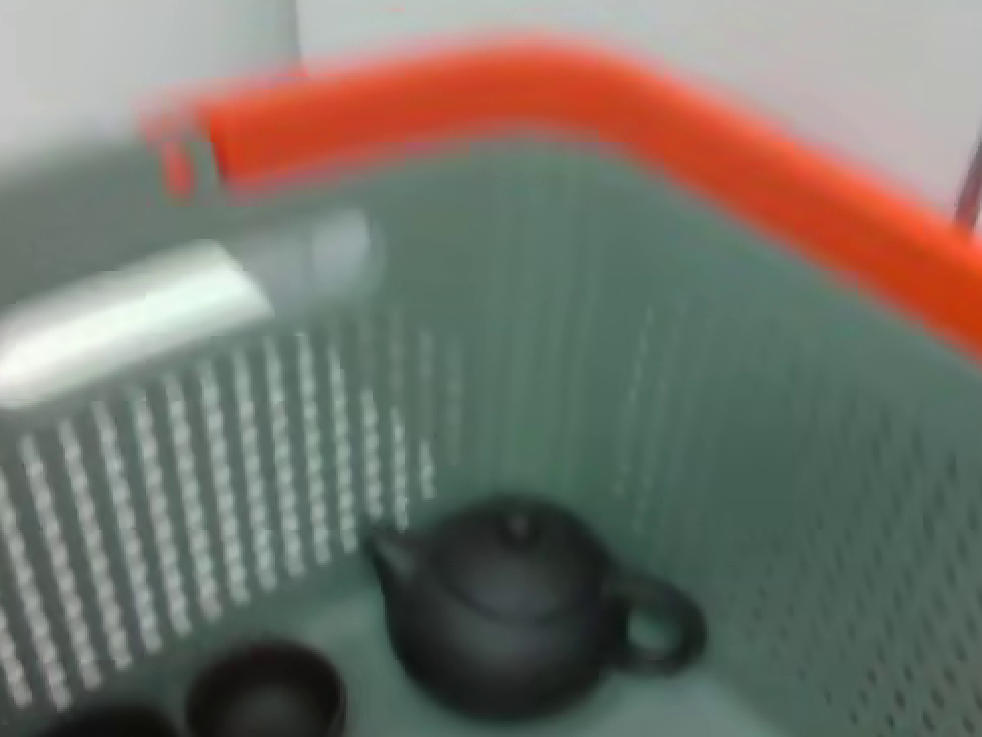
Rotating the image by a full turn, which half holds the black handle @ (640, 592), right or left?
Right.
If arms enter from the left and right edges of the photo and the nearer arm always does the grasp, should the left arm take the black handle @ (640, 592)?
No.
